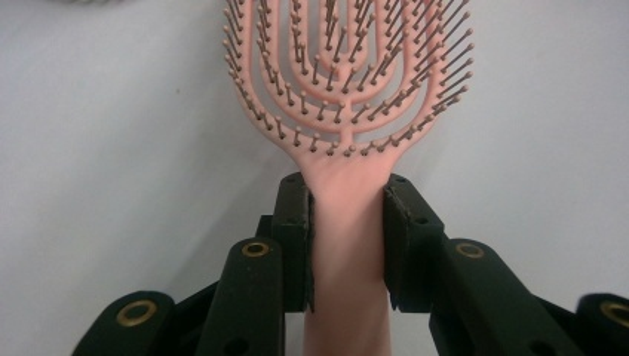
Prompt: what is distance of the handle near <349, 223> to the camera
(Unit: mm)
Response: 86mm

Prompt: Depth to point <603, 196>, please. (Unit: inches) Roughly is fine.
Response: 6in

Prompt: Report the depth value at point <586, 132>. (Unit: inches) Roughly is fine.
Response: 6in

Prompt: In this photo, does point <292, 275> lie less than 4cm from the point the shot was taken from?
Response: No

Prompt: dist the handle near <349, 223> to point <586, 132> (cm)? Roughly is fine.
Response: 15cm

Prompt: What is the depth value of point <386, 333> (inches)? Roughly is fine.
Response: 4in

